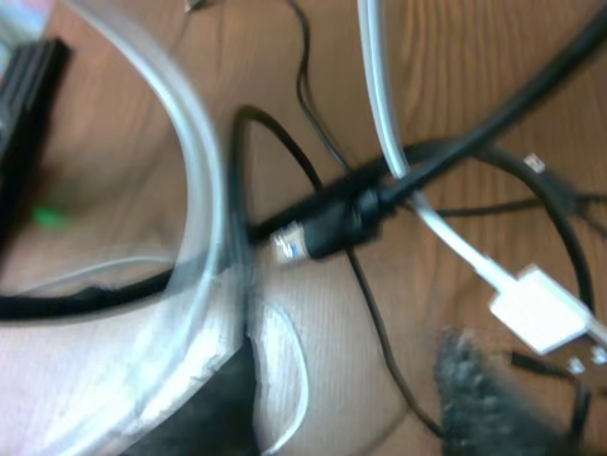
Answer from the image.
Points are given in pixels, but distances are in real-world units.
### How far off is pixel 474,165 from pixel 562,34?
around 0.142 m

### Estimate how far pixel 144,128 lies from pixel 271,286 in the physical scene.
around 0.223 m

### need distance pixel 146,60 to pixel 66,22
around 0.168 m

